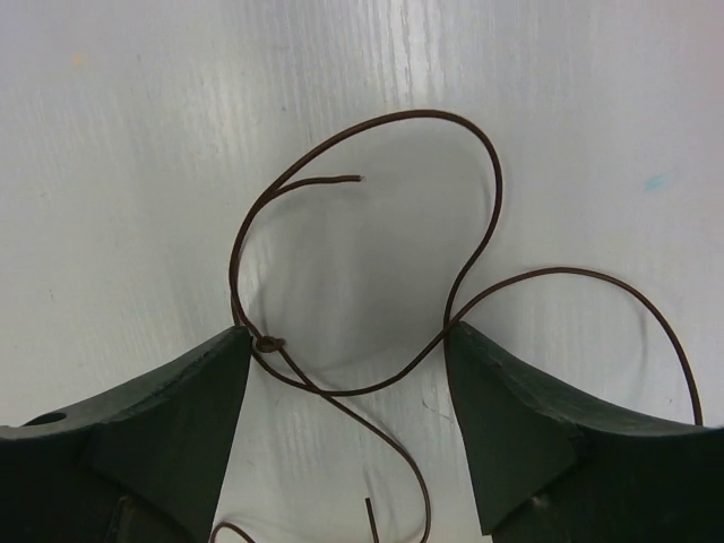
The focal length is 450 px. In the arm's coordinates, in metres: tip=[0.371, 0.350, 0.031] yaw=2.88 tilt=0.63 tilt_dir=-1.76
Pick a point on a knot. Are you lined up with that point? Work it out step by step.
Knot: at (267, 344)
Spot straight below the gripper: (349, 326)
Gap right in the picture ≈ -0.029 m
Gap up in the picture ≈ -0.006 m
Picture right, in the arm's axes = (cos(yaw), sin(yaw)) = (cos(2.88), sin(2.88)) = (-0.966, 0.259)
Picture up, in the arm's axes = (-sin(yaw), cos(yaw)) = (-0.259, -0.966)
Move = gap right × picture right + gap up × picture up = -0.029 × (-0.966, 0.259) + (-0.006) × (-0.259, -0.966) = (0.030, -0.002) m
Goal = tip + move = (0.371, 0.350) + (0.030, -0.002) = (0.401, 0.348) m
Length of the move = √(0.030² + (-0.002)²) = 0.030 m
Lined up (within 0.02 m)? 0.030 ≥ 0.02, so no
